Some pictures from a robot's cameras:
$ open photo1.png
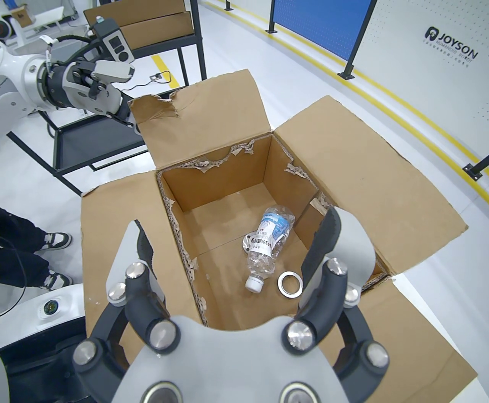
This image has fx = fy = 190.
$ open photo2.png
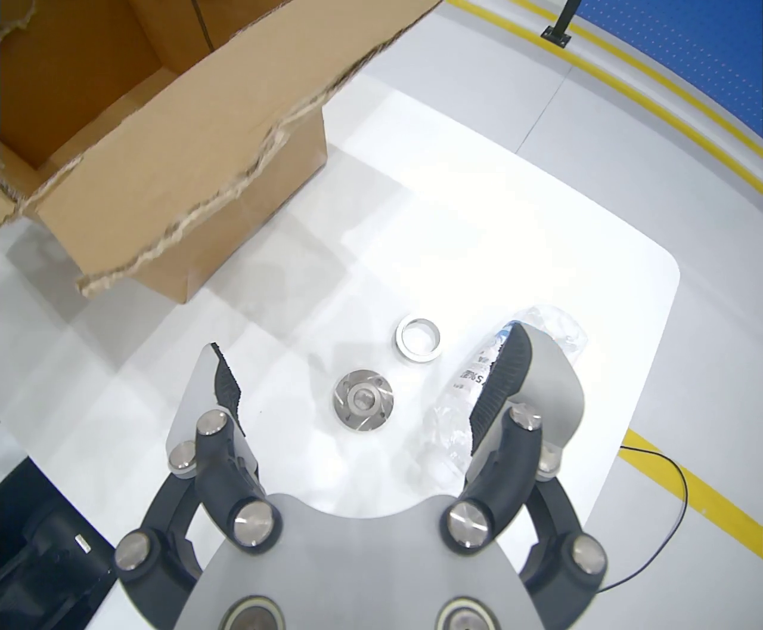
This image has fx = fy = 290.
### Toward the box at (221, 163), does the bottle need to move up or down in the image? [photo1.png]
Up.

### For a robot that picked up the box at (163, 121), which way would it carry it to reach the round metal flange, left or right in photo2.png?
Right.

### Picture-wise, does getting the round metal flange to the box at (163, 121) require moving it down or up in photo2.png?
Up.

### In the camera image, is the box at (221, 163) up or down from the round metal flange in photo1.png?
Up.

